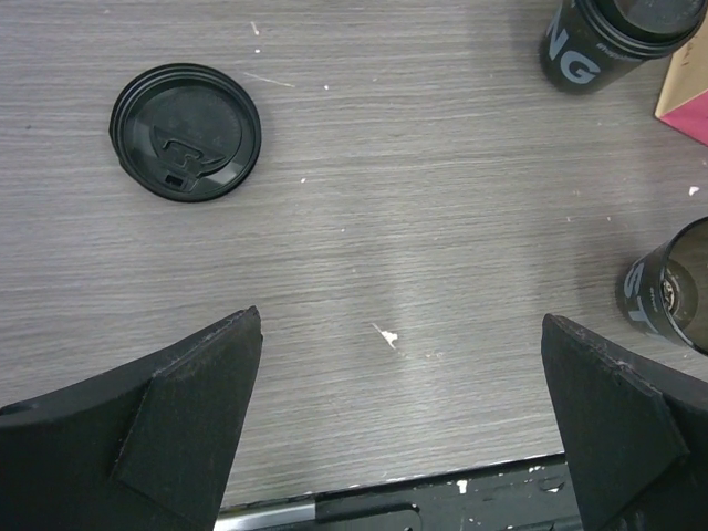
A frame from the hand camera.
> Estimate the distance from the camera to the cup at pixel <696, 299>. [inches] Round it. Just the number.
13
> How far across, left or right, is the round black plastic lid at pixel <185, 126> from the jaws (inches)? Round it. Just the number. Positive means left.
6
> Along the line the hand is pointing, how far ahead of the fingertips does the round black plastic lid at pixel <185, 126> lie (inches)? Round it. Just the number.
8
> Is the cup at pixel <696, 299> leftwards compared to the claw? Yes or no?
No
